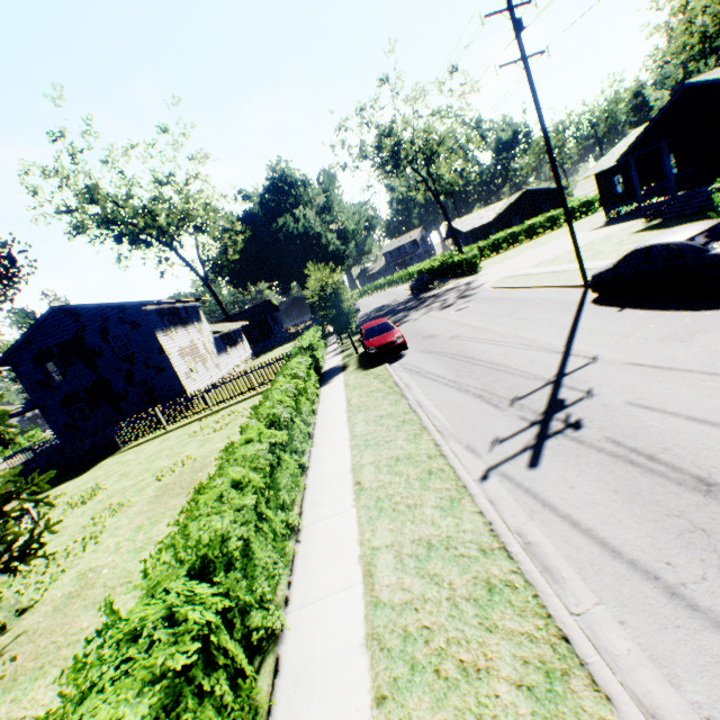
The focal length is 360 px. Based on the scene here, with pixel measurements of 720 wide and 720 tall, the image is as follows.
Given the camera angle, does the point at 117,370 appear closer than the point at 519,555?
No

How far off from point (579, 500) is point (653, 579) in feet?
4.35

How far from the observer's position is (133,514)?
11.2 m

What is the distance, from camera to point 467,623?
151 inches

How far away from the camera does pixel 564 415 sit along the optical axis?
6.93 metres

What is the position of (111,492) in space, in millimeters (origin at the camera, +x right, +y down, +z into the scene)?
(-10013, 5336, 14531)

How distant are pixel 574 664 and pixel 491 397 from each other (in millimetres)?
6166

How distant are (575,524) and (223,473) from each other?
561 cm

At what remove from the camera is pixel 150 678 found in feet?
9.21

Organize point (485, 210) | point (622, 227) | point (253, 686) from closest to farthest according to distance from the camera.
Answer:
point (253, 686), point (622, 227), point (485, 210)

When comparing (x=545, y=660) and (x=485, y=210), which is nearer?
(x=545, y=660)

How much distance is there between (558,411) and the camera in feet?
23.5

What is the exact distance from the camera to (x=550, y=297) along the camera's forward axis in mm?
15734

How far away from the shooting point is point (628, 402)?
651 centimetres

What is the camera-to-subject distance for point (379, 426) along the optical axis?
31.8 ft

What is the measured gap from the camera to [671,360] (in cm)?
722

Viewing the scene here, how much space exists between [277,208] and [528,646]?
227 feet

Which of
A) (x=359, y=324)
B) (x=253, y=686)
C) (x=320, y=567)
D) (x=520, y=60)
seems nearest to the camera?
(x=253, y=686)

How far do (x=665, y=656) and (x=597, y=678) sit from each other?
626 millimetres

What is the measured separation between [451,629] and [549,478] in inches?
109

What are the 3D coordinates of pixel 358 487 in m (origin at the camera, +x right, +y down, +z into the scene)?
(-0.03, 2.57, 7.25)

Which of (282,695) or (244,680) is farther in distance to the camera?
(244,680)

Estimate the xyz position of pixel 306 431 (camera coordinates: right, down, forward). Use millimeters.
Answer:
(-1527, 2042, 10289)
